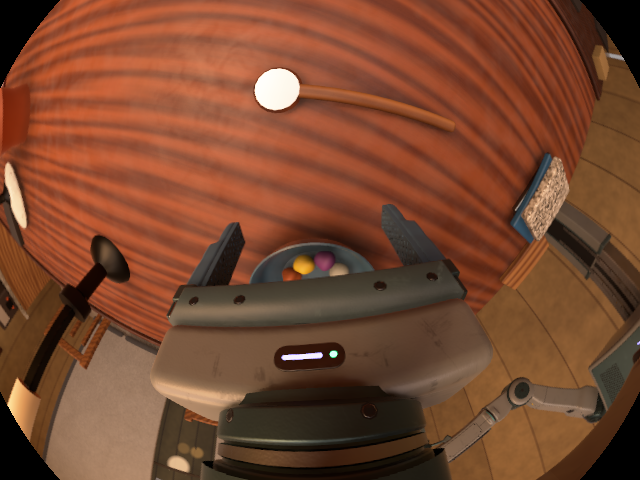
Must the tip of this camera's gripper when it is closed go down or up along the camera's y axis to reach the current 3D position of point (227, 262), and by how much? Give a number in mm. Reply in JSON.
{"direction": "down", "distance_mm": 27}

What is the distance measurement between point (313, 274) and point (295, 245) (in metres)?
0.107

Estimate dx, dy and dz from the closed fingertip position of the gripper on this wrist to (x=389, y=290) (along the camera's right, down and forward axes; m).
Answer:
(0.031, 0.030, -0.095)

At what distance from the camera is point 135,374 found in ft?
5.107

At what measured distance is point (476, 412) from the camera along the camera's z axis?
1264 millimetres

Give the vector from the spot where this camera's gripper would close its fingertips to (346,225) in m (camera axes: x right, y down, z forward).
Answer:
(0.046, -0.009, 0.152)

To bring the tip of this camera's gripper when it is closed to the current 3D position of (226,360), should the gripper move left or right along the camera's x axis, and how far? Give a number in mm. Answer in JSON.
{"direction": "left", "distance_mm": 20}

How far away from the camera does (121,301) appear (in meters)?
0.401

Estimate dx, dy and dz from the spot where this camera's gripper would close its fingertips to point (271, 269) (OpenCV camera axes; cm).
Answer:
(-7.1, 6.0, 17.0)

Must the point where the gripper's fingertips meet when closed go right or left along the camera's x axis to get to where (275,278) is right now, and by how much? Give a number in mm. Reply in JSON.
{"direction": "left", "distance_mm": 68}

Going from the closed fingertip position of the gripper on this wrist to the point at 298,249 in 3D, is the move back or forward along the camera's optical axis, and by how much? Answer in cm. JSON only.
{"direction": "forward", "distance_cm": 15.5}

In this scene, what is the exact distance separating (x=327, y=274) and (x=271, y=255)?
0.398ft

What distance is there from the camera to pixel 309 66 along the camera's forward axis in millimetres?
194

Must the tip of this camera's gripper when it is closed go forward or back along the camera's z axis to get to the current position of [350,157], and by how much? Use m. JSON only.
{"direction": "forward", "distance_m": 0.098}

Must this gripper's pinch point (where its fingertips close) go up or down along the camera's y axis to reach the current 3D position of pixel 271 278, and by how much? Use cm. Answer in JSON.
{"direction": "down", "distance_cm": 7.7}

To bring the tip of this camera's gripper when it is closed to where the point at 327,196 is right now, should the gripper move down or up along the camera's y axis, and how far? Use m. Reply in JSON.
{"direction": "up", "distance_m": 0.047}

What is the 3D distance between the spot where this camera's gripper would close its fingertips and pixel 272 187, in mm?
140

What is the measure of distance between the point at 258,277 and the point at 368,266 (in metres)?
0.164

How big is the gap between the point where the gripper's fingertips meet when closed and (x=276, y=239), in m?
0.170

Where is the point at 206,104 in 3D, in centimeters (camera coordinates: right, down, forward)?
(-14.5, -17.3, 20.6)
